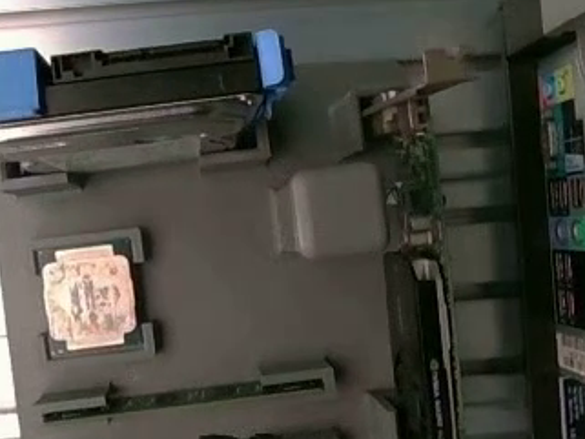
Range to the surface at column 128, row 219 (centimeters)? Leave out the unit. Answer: 35.5
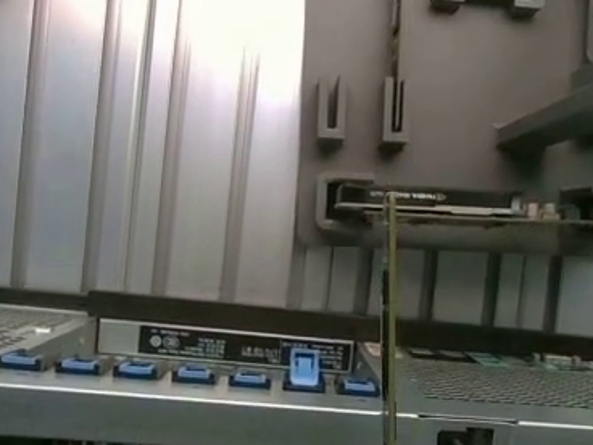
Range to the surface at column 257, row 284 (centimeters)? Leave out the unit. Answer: 37.1
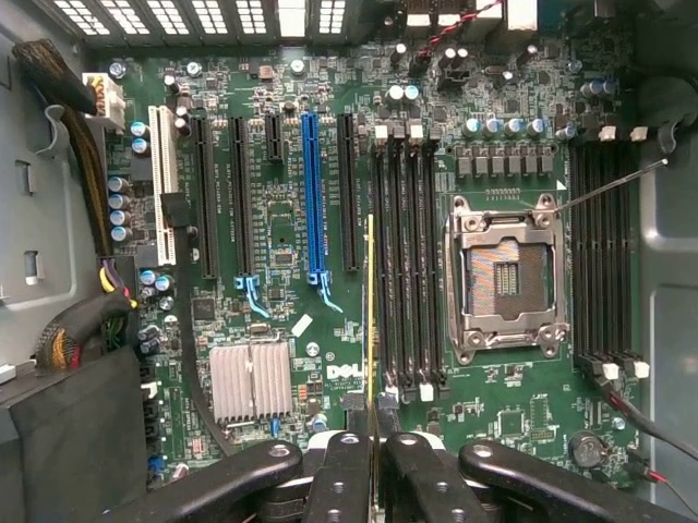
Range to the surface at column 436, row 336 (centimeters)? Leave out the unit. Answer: 25.8
